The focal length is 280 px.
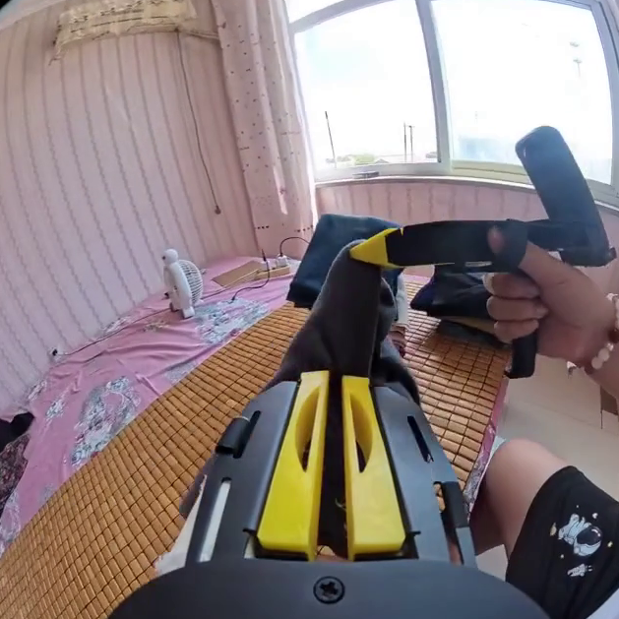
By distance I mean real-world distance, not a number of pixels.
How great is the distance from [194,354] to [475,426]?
2.713 feet

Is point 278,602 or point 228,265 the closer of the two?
point 278,602

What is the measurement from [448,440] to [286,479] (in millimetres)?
469

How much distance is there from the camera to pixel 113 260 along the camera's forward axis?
1435 mm

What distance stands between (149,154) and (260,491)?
77.62 inches

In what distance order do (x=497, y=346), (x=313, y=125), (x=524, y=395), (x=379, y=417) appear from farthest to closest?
(x=313, y=125) > (x=524, y=395) > (x=497, y=346) > (x=379, y=417)

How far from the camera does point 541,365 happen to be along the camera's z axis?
1.109 metres

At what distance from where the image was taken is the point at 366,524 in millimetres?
53

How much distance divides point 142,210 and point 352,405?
187.0 centimetres

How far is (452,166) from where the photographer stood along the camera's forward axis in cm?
129.5

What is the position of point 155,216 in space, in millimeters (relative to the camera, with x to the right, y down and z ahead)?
(-952, -616, 1586)

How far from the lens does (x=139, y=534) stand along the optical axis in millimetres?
353

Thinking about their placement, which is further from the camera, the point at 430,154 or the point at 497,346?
the point at 430,154

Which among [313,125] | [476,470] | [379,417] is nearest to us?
[379,417]

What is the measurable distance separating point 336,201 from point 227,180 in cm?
80.6

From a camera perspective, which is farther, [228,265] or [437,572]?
[228,265]

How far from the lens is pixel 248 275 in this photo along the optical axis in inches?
56.24

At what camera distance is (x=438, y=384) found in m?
0.543

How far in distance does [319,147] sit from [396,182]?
1.956 feet

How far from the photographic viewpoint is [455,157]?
1.285 metres

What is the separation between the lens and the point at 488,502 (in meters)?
0.299

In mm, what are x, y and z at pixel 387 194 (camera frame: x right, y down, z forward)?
(409, -652, 1461)

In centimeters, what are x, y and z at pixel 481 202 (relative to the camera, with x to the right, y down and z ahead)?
(80.1, -56.1, 115.1)
